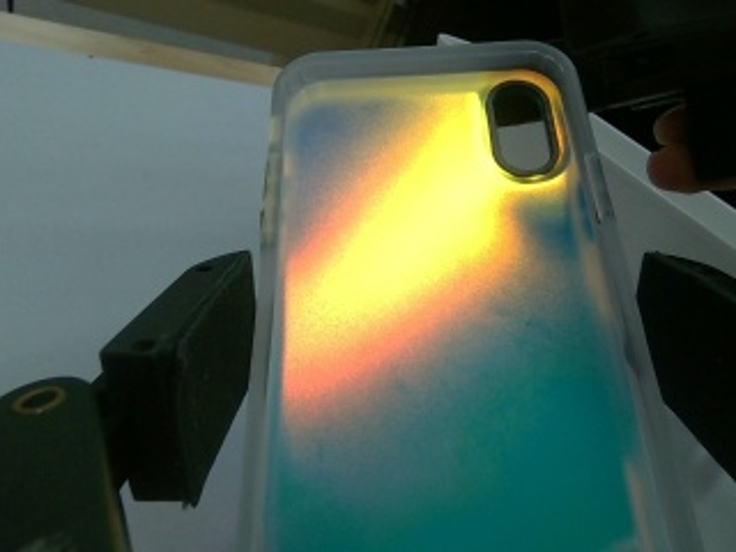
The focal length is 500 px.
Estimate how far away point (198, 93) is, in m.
0.337
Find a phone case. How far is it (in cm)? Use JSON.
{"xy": [449, 426], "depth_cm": 7.7}
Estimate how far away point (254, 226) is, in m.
0.249
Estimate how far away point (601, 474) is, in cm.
7.4
